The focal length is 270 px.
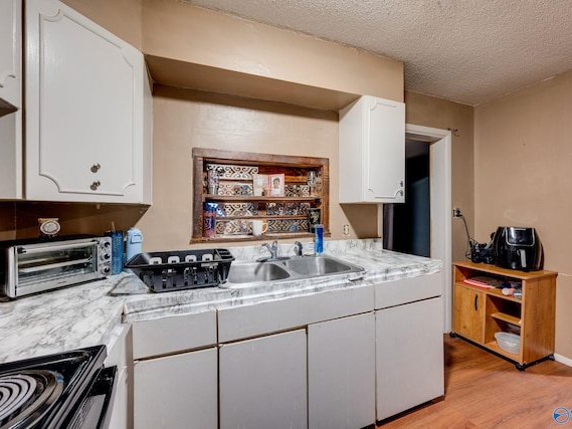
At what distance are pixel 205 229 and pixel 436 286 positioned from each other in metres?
1.57

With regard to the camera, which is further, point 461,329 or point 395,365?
point 461,329

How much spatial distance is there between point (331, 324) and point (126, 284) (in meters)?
1.04

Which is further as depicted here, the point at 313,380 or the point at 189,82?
the point at 189,82

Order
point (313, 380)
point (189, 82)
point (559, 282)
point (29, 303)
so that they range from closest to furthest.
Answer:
point (29, 303) → point (313, 380) → point (189, 82) → point (559, 282)

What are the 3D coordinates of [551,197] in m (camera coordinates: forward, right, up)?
(2.22, 2.27, 0.15)

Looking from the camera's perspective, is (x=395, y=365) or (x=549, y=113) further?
(x=549, y=113)

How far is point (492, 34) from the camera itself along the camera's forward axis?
5.50 ft

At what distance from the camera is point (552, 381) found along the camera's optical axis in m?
1.92

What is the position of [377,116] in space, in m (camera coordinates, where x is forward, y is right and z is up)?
(1.93, 0.67, 0.72)

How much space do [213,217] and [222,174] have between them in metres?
0.32

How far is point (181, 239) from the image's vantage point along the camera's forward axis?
68.4 inches

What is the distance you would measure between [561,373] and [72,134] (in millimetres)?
3521

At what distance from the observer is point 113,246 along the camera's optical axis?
4.78 ft

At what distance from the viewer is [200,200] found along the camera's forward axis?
177 cm

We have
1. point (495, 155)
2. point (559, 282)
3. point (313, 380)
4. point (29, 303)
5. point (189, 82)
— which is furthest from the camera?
point (495, 155)

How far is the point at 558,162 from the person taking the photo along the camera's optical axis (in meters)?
2.17

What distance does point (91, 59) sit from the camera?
3.87 ft

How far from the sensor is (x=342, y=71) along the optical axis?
1.81 m

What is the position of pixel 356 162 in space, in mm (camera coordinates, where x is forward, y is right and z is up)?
(1966, 526, 389)

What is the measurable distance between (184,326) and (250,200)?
3.32 feet

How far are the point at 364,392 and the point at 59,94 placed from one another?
6.71 ft

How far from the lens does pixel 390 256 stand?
6.42 feet
